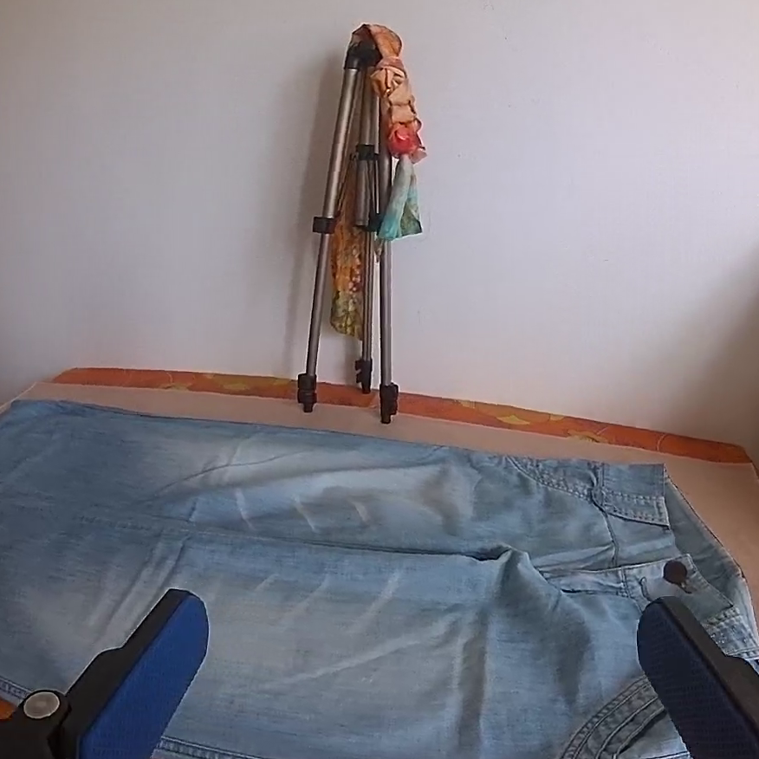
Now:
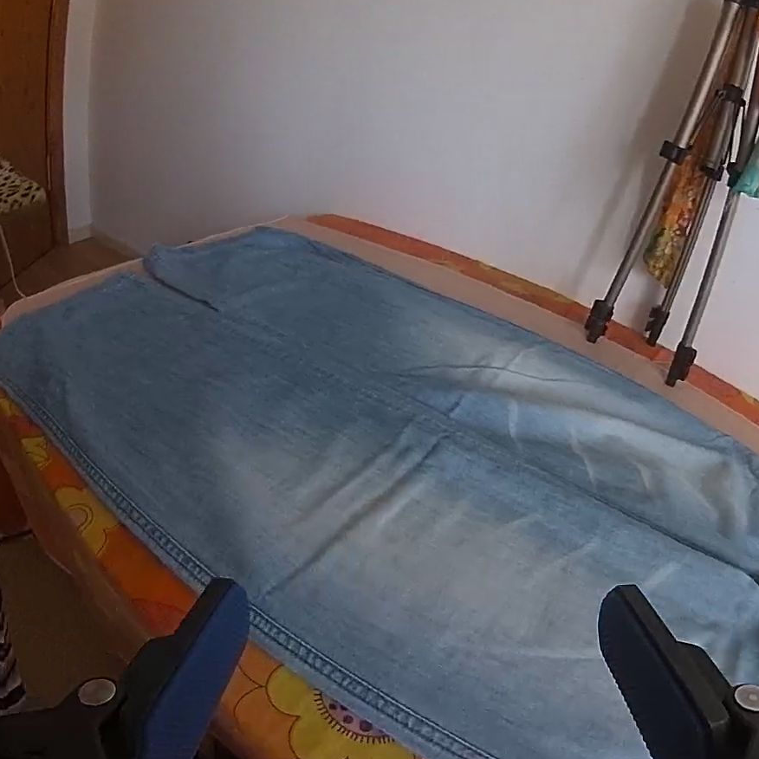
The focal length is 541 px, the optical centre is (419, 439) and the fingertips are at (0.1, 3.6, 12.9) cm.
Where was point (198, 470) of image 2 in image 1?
[15, 627]
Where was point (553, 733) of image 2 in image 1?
[331, 733]
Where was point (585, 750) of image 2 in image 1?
[363, 737]
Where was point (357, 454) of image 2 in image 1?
[126, 575]
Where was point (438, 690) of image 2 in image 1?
[229, 728]
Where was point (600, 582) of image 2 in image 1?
[339, 608]
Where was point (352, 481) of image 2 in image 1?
[126, 597]
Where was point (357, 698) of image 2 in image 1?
[173, 753]
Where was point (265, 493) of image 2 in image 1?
[66, 628]
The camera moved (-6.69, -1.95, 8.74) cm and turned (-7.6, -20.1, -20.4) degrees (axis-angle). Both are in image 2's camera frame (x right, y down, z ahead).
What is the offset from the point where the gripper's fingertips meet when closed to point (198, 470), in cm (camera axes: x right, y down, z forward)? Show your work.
Same point in image 1: (15, 627)
Lens distortion: too large to triangulate
Depth ≈ 33.5 cm
Right of the camera ≈ -14.5 cm
Down from the camera ≈ 2.1 cm
Offset = (right, down, depth) - fingertips = (-14.5, 2.1, 33.5) - (0.1, 3.6, 12.9) = (-14.6, -1.5, 20.6) cm
Between the fingers? no
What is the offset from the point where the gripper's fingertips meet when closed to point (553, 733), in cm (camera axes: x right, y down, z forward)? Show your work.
Same point in image 1: (331, 733)
Lens distortion: too large to triangulate
Depth ≈ 23.4 cm
Right of the camera ≈ 6.6 cm
Down from the camera ≈ 14.6 cm
Offset = (right, down, depth) - fingertips = (6.6, 14.6, 23.4) - (0.1, 3.6, 12.9) = (6.5, 11.0, 10.5) cm
Between the fingers? no
